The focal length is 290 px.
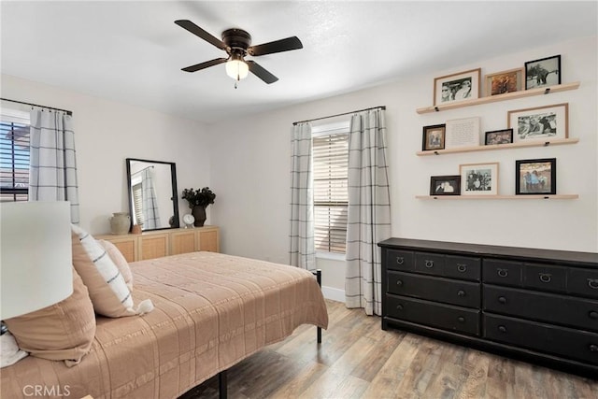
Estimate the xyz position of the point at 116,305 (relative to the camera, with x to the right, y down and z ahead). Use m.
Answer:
(-0.96, 0.55, 1.52)

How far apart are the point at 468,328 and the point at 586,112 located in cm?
202

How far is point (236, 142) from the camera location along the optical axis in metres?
4.72

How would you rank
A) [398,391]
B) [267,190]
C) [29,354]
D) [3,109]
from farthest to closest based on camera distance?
[267,190] → [3,109] → [398,391] → [29,354]

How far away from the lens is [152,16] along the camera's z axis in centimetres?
204

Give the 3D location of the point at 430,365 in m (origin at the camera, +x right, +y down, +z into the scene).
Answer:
(1.02, 1.29, 2.25)

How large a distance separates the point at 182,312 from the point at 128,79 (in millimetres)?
2726

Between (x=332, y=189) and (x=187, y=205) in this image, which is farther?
(x=187, y=205)

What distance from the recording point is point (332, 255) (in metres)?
3.84

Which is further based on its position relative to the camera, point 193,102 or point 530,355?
point 193,102

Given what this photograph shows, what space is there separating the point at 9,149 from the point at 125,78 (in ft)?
4.69

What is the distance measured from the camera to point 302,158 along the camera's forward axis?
3881 millimetres

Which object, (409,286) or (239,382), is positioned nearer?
(239,382)

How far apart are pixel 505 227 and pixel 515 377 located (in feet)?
4.02

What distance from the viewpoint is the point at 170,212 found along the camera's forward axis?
14.7 feet

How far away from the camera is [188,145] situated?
188 inches

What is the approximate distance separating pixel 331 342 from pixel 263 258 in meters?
2.03

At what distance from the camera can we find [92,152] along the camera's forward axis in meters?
3.65

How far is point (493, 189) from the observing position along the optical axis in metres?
2.69

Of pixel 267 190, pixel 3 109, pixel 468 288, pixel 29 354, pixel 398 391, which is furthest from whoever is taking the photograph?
pixel 267 190

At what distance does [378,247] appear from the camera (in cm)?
309

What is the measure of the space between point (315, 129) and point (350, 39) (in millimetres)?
1626

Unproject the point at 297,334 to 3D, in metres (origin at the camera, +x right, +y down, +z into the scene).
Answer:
(-0.01, 1.29, 2.76)
